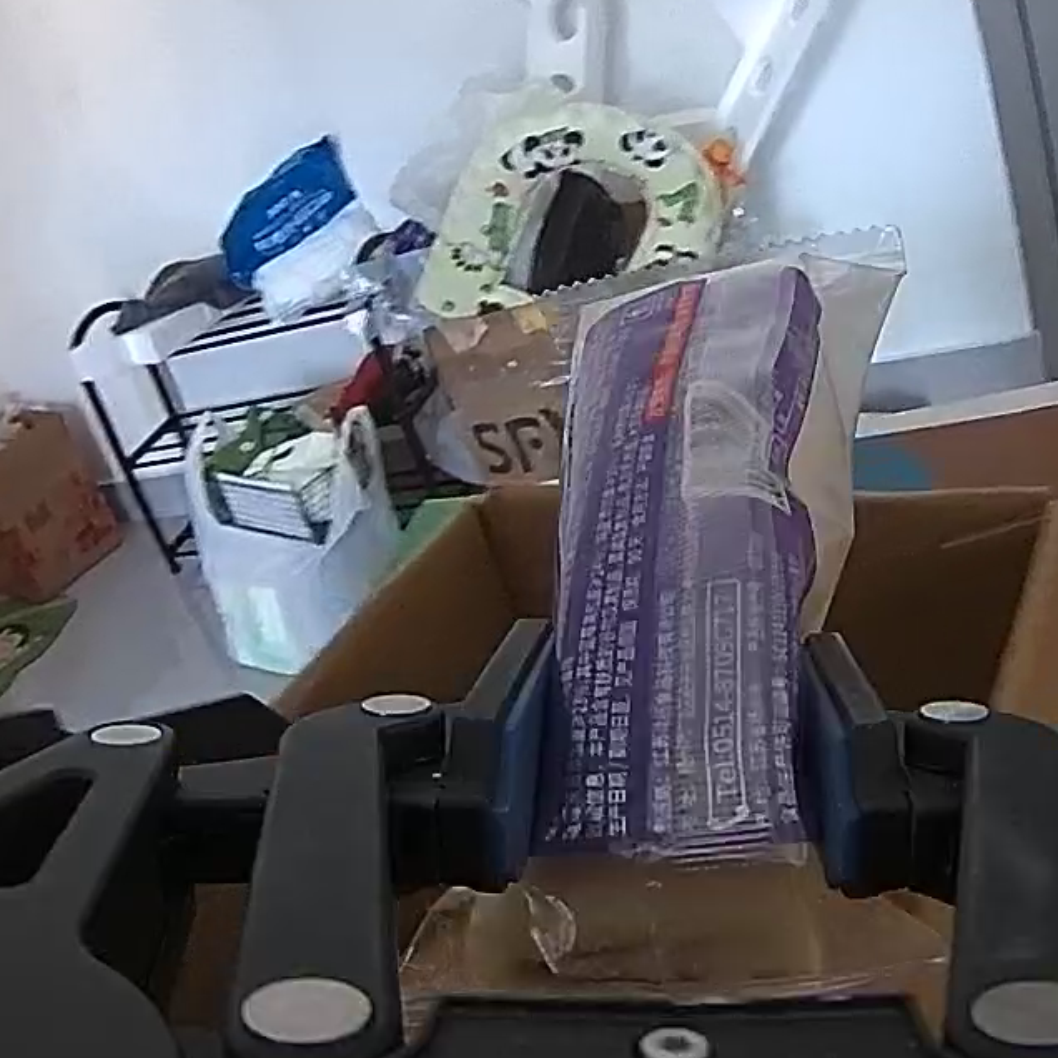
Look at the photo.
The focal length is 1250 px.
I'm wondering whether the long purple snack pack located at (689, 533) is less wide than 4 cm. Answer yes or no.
Yes.

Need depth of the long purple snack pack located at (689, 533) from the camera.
About 13.3 cm.

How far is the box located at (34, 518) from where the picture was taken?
About 212.6 cm.

